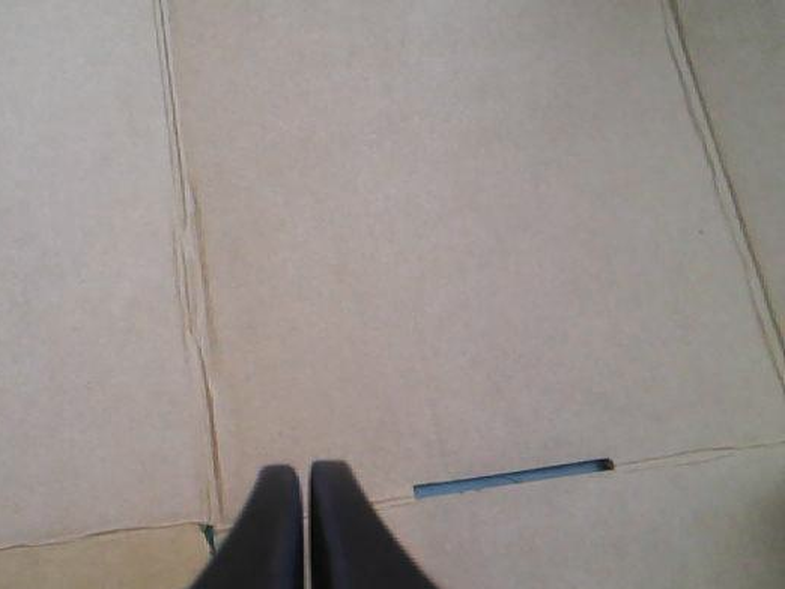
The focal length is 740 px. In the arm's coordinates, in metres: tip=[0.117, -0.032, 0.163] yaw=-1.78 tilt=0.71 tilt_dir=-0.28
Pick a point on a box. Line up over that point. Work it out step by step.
Box: pixel (424, 226)
Spot straight below the gripper: (285, 550)
Error right in the image ≈ 0.049 m
Error up in the image ≈ 0.105 m
Image right, in the arm's axes = (cos(yaw), sin(yaw)) = (cos(-1.78), sin(-1.78)) = (-0.208, -0.978)
Image up, in the arm's axes = (-sin(yaw), cos(yaw)) = (0.978, -0.208)
Move = error right × image right + error up × image up = 0.049 × (-0.208, -0.978) + 0.105 × (0.978, -0.208) = (0.092, -0.070) m
Target = tip + move = (0.117, -0.032) + (0.092, -0.070) = (0.209, -0.102) m
Length of the move = √(0.092² + (-0.070)²) = 0.116 m
Lined up before moving (within 0.02 m)? 0.116 ≥ 0.02, so no
